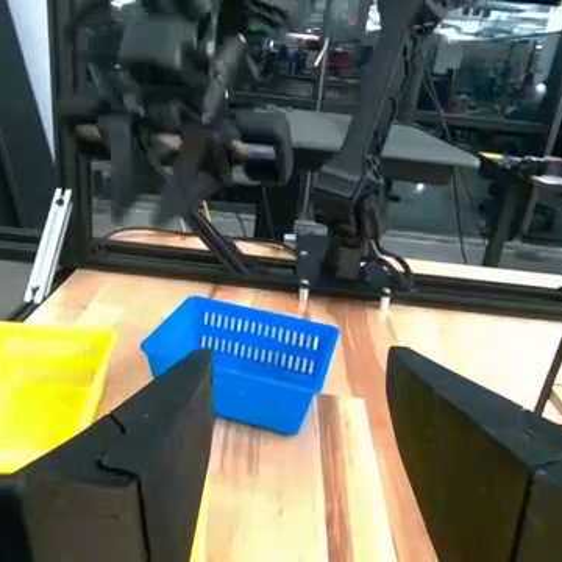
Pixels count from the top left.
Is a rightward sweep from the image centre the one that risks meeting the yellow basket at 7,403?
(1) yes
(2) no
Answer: 2
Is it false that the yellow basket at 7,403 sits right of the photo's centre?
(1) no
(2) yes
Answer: 2
